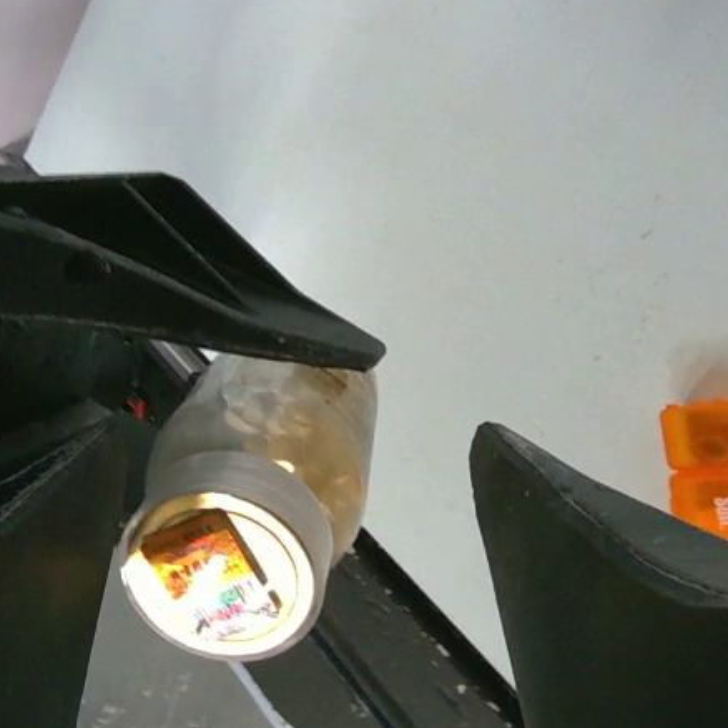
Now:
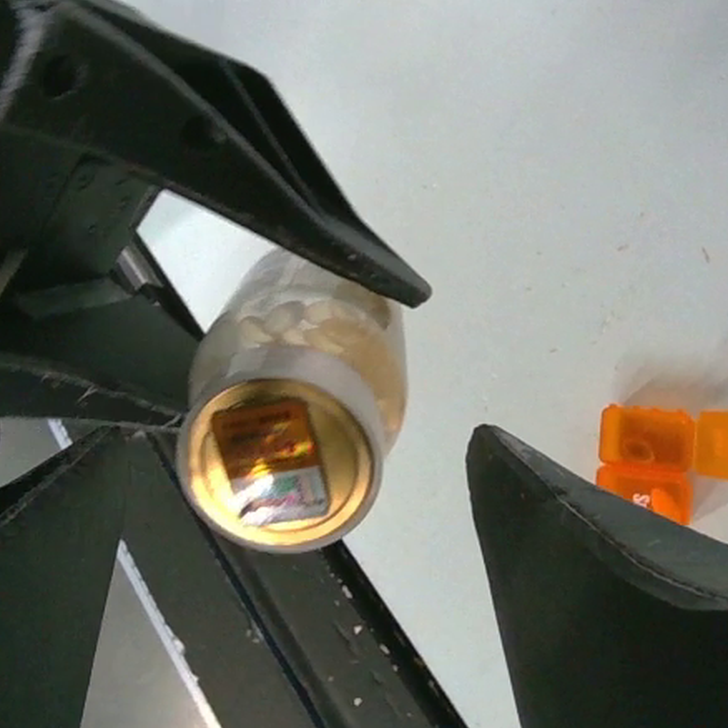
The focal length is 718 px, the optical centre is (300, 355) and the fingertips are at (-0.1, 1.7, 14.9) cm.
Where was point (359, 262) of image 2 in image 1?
[290, 343]
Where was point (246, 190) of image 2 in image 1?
[149, 307]
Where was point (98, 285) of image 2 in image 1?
[76, 410]
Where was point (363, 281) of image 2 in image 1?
[301, 360]
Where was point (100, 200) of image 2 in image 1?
[44, 336]
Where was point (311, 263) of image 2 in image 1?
[242, 356]
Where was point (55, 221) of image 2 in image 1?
out of view
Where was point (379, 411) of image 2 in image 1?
[327, 495]
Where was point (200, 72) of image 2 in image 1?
[102, 199]
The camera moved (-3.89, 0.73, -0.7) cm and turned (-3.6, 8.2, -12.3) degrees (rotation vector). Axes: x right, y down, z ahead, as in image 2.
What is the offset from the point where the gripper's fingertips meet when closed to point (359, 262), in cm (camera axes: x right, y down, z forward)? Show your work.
Same point in image 1: (290, 343)
Lens distortion: small
With the camera's turn undone = (290, 343) rotated by (3.6, -8.2, 12.3) degrees = (195, 285)
Disparity in x = 195 - 359 = -164 px
Pixels from centre = 195 - 300 = -105 px
Depth = (focal length × move right - pixels from centre × move ahead) / disparity = (718 × (-3.89) - (-105) × (-0.7)) / (-164) = (-2793.02 - 73.5) / (-164) = -2866.52 / (-164) = 17.5 cm
Right of the camera = (x - centre x) × depth / focal length = (359 - 300) × 17.5 / 718 = 1.4 cm
Down from the camera = (y - centre y) × depth / focal length = (262 - 355) × 17.5 / 718 = -2.3 cm
Offset = (right, down, depth) - fingertips = (1.4, -2.3, 17.5) - (-0.1, 1.7, 14.9) = (1.5, -4.0, 2.6) cm
Between the fingers? no
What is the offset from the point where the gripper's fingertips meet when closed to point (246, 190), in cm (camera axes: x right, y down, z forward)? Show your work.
Same point in image 1: (149, 307)
Lens distortion: small
With the camera's turn undone = (149, 307) rotated by (3.6, -8.2, 12.3) degrees = (56, 215)
Disparity in x = 56 - 246 = -190 px
Pixels from centre = 56 - 300 = -244 px
Depth = (focal length × move right - pixels from centre × move ahead) / disparity = (718 × (-3.89) - (-244) × (-0.7)) / (-190) = (-2793.02 - 170.8) / (-190) = -2963.82 / (-190) = 15.6 cm
Right of the camera = (x - centre x) × depth / focal length = (246 - 300) × 15.6 / 718 = -1.2 cm
Down from the camera = (y - centre y) × depth / focal length = (190 - 355) × 15.6 / 718 = -3.6 cm
Offset = (right, down, depth) - fingertips = (-1.2, -3.6, 15.6) - (-0.1, 1.7, 14.9) = (-1.1, -5.3, 0.7) cm
Between the fingers? no
